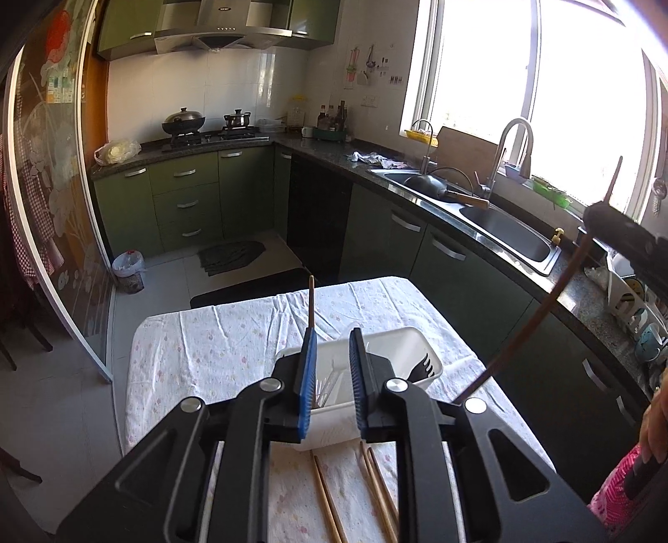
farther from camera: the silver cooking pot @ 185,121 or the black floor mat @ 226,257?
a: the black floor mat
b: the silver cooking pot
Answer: a
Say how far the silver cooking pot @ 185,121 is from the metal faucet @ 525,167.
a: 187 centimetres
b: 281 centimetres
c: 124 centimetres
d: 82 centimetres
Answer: a
